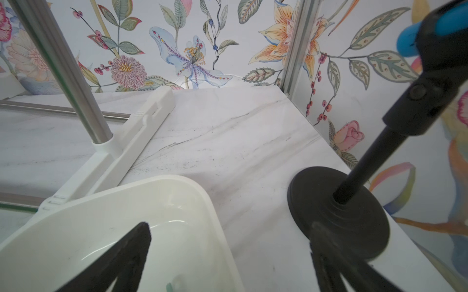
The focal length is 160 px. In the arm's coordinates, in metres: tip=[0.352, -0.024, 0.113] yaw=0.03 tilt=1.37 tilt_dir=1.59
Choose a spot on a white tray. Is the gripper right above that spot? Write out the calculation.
White tray: pixel (61, 241)
Going straight down, the gripper lands at: (228, 255)
Error right in the picture: about -0.145 m
Error up in the picture: about 0.015 m
Picture right, in the arm's axes = (cos(yaw), sin(yaw)) = (cos(0.03), sin(0.03)) = (1.000, 0.030)
Picture up, in the arm's axes = (-sin(yaw), cos(yaw)) = (-0.030, 1.000)
Move = error right * picture right + error up * picture up = -0.145 * (1.000, 0.030) + 0.015 * (-0.030, 1.000) = (-0.145, 0.011) m
Target = tip + move = (0.352, -0.024) + (-0.145, 0.011) = (0.207, -0.013) m
Length of the move = sqrt((-0.145)^2 + 0.011^2) = 0.145 m
Lined up (within 0.02 m)? 0.145 >= 0.02, so no
